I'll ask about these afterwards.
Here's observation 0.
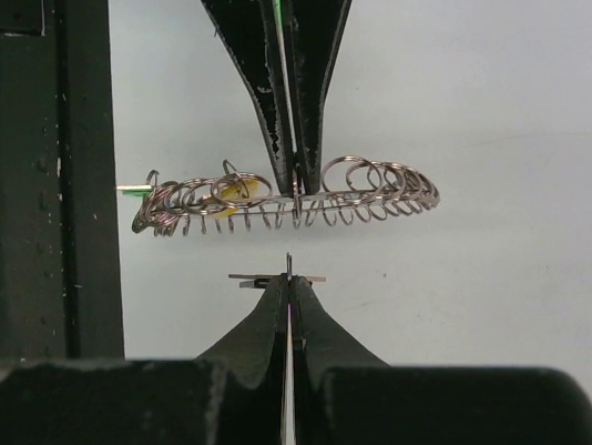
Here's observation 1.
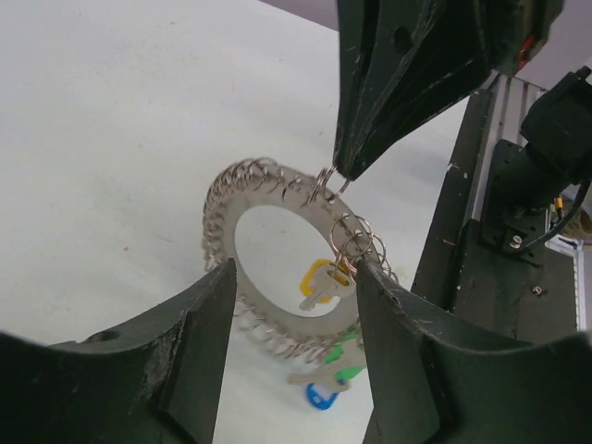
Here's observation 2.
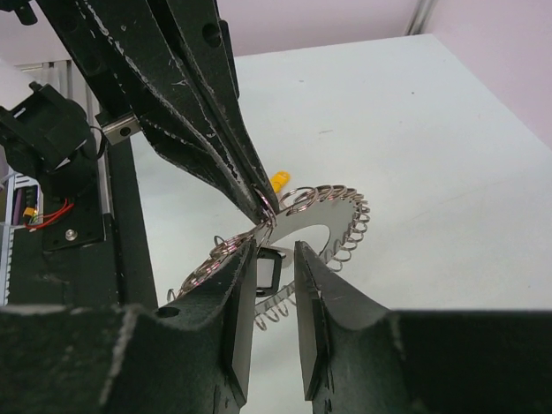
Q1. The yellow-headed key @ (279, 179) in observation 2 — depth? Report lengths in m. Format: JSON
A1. {"value_m": 0.514}

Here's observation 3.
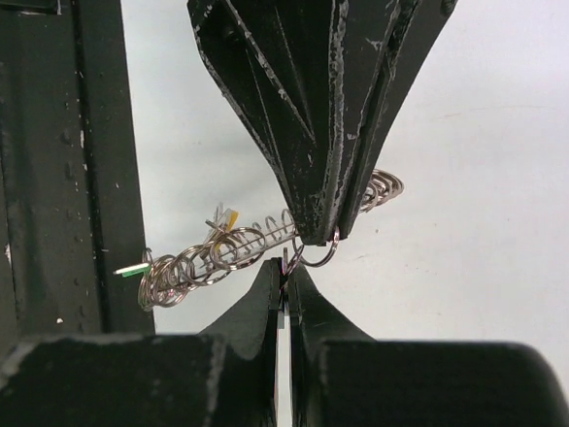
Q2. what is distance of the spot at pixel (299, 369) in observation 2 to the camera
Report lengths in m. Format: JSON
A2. {"value_m": 0.375}

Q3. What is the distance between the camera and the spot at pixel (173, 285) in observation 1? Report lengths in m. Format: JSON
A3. {"value_m": 0.309}

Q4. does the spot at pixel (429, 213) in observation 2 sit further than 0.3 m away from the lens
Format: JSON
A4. {"value": true}

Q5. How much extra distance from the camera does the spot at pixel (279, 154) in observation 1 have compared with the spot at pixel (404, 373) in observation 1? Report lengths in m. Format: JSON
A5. {"value_m": 0.342}

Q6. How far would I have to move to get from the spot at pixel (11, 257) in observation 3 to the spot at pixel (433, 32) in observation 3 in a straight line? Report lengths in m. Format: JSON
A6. {"value_m": 0.335}

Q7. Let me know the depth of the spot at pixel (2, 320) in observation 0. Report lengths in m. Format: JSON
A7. {"value_m": 0.324}

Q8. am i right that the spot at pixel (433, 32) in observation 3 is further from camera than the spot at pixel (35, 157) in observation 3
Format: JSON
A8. {"value": false}

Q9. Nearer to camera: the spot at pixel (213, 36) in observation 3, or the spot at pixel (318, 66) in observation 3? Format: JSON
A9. {"value": "spot at pixel (318, 66) in observation 3"}

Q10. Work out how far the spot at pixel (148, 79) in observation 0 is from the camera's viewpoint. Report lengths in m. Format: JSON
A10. {"value_m": 0.381}

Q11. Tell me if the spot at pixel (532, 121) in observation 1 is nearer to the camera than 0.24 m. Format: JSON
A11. {"value": false}

